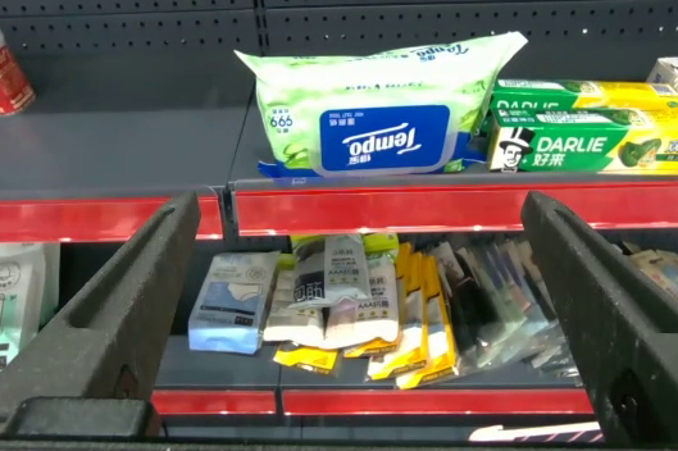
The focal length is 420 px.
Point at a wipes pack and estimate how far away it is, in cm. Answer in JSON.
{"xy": [380, 105], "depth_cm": 29.0}
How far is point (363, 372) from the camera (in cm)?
68.8
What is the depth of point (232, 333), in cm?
70.9
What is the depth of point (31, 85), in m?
0.531
